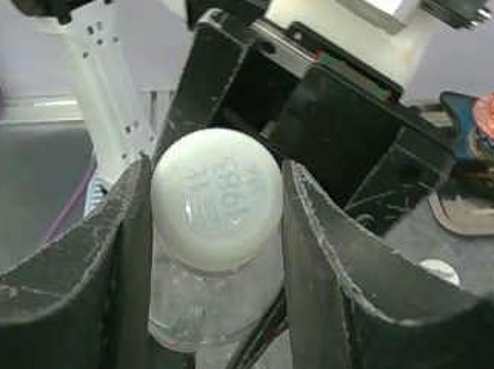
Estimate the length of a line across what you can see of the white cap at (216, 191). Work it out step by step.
True span ≈ 3.6 cm
Endpoints: (216, 129), (216, 271)
Apparent span = 271 − 129 = 142 px
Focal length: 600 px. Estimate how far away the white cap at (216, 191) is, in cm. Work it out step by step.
Depth = focal length × true span / apparent span = 600 × 3.6 / 142 = 15.2 cm
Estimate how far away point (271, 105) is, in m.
0.252
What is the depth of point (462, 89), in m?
0.999
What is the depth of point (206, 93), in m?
0.225
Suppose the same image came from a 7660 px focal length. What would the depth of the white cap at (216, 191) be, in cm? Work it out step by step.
Depth = focal length × true span / apparent span = 7660 × 3.6 / 142 = 194.2 cm
